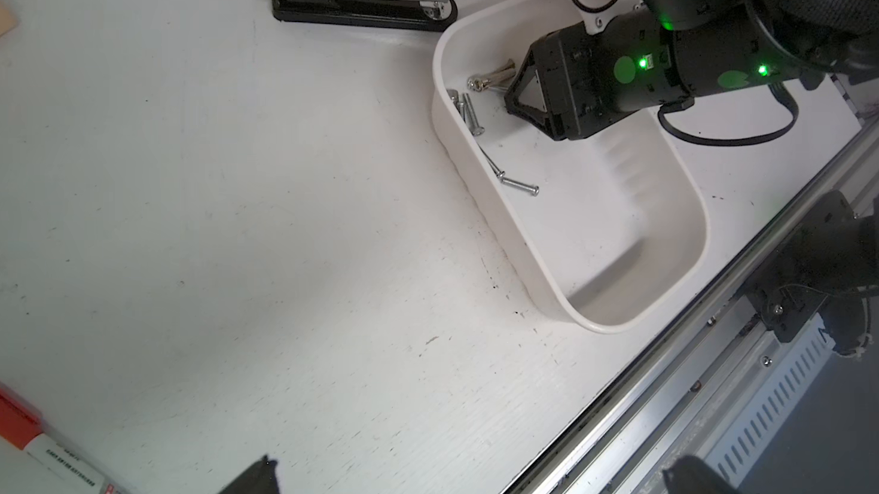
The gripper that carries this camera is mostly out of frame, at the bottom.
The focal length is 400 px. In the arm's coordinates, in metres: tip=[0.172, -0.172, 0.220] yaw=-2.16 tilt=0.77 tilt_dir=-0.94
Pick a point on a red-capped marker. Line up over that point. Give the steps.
Red-capped marker: pixel (60, 461)
Where the gripper would land: (389, 396)
Gap right in the image ≈ -0.181 m
Gap up in the image ≈ -0.026 m
Image right, in the arm's axes = (cos(yaw), sin(yaw)) = (cos(-2.16), sin(-2.16)) = (-0.556, -0.831)
Image up, in the arm's axes = (-sin(yaw), cos(yaw)) = (0.831, -0.556)
Move = gap right * image right + gap up * image up = -0.181 * (-0.556, -0.831) + (-0.026) * (0.831, -0.556) = (0.079, 0.165) m
Target = tip + move = (0.172, -0.172) + (0.079, 0.165) = (0.251, -0.007) m
Length of the move = sqrt(0.079^2 + 0.165^2) = 0.183 m
Already lined up (within 0.02 m)? 0.183 >= 0.02, so no
